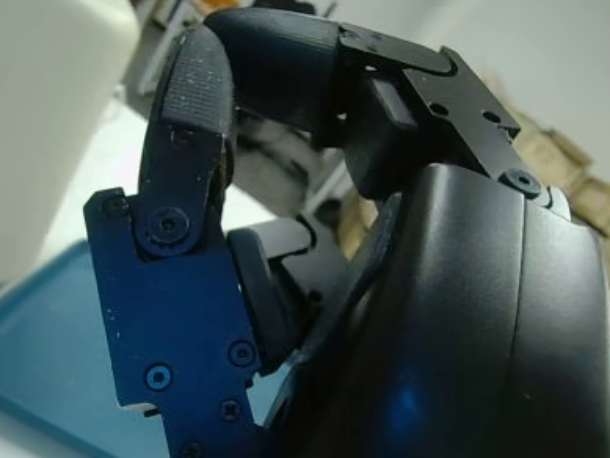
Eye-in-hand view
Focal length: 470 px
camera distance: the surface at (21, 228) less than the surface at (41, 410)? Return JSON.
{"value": false}
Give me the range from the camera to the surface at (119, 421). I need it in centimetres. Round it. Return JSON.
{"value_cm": 22}
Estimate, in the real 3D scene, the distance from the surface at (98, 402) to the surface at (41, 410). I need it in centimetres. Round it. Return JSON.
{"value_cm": 3}
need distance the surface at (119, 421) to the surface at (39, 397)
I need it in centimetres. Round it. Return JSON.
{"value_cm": 4}
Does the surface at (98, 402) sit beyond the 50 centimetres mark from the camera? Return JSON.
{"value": false}
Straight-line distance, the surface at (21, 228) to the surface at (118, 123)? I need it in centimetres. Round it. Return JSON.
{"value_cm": 31}
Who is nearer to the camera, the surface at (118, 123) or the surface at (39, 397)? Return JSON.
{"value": "surface at (39, 397)"}
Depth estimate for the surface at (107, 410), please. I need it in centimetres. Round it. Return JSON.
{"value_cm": 22}
